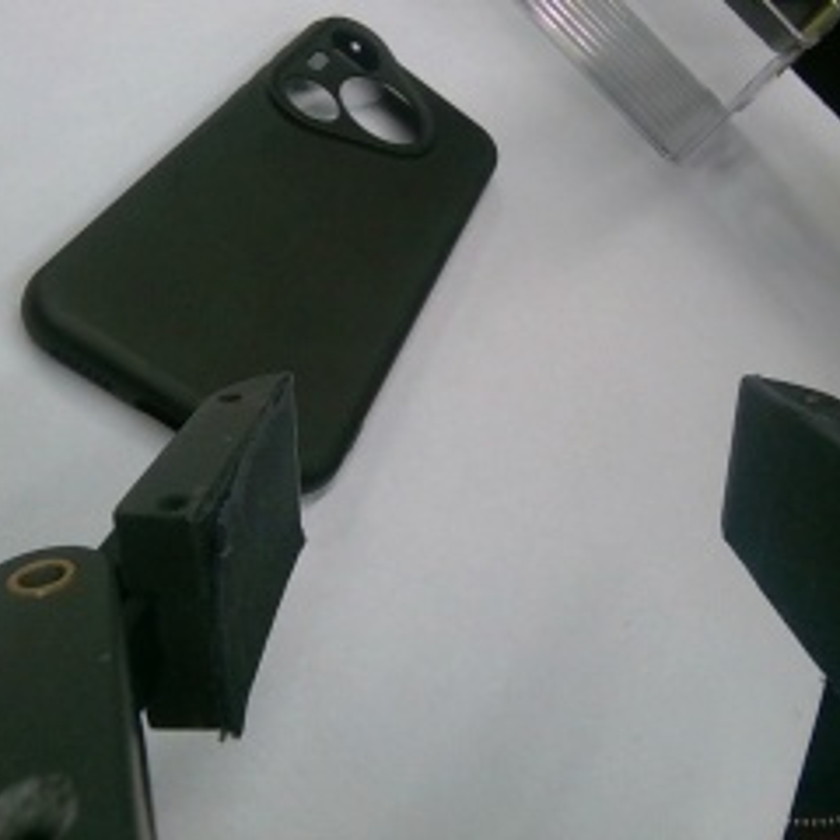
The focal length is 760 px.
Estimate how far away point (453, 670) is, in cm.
17.7
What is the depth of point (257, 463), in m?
0.087
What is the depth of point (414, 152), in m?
0.238
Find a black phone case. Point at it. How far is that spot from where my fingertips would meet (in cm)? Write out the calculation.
Where the fingertips would meet: pixel (505, 433), depth ~ 11.2 cm
Black phone case: pixel (253, 271), depth ~ 18.9 cm
Ahead = object depth - fingertip depth = 18.9 - 11.2 = 7.7 cm
Right of the fingertips ~ -5.6 cm
Down from the fingertips ~ -3.9 cm
Straight-line distance = sqrt(ahead**2 + right**2 + down**2) = sqrt(7.7**2 + (-5.6)**2 + (-3.9)**2) = 10.3 cm
